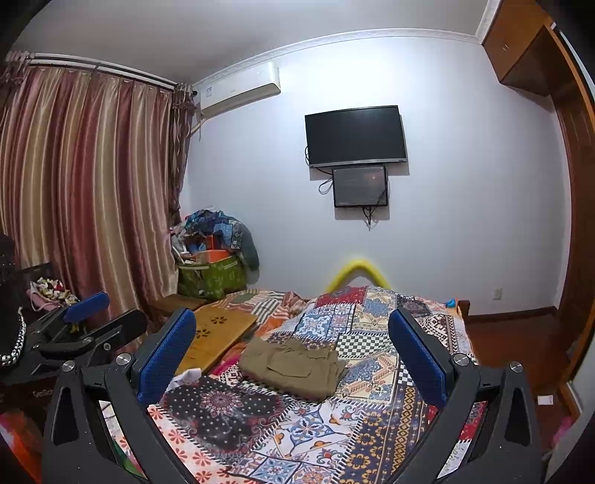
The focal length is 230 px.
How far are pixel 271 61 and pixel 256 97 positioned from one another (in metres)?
0.410

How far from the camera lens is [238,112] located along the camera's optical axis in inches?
73.14

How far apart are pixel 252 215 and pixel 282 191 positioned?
1.142 ft

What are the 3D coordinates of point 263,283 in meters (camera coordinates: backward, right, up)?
(-2.059, -0.249, -0.332)

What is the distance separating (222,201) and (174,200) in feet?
1.650

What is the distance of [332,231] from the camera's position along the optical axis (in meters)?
1.747

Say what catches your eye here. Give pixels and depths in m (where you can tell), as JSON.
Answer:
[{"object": "wooden board", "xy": [220, 331], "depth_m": 0.928}, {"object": "yellow tube", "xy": [357, 265], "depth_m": 1.699}, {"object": "curtain", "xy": [86, 194]}, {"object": "TV", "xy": [356, 136], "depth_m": 1.472}]

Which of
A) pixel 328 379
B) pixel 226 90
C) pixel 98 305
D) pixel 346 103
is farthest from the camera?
pixel 226 90

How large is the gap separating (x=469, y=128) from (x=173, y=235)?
2.643 meters

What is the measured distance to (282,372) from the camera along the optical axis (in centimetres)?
54.8

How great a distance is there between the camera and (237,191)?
1994 millimetres

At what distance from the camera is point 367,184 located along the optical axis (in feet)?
4.958

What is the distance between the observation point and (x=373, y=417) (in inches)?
15.02

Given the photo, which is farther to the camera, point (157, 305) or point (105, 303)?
point (157, 305)

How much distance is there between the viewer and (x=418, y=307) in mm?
833

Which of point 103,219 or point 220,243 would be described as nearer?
point 103,219

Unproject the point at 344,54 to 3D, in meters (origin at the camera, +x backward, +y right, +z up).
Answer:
(-1.386, 0.452, 1.608)

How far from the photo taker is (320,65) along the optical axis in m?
1.485
